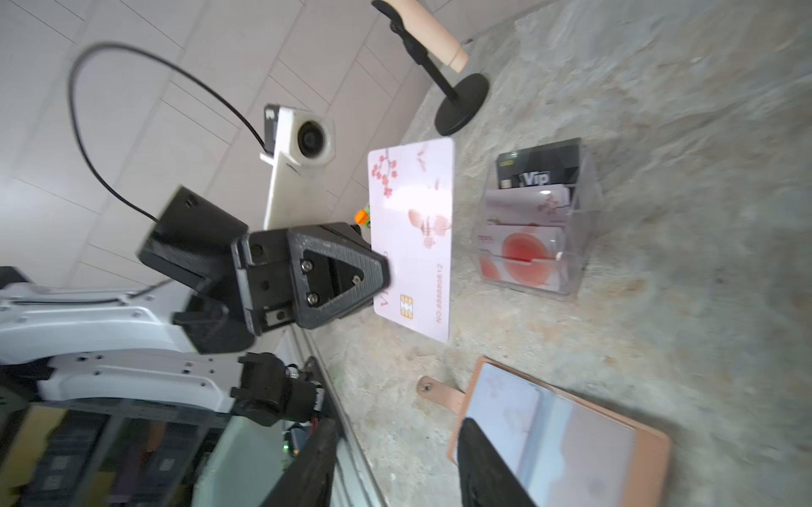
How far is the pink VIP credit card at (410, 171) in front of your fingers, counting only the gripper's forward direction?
around 84 mm
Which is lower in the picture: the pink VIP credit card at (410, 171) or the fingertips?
the fingertips
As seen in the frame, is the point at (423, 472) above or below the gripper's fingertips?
below
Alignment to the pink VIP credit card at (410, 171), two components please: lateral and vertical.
right 7 mm; up 65 mm
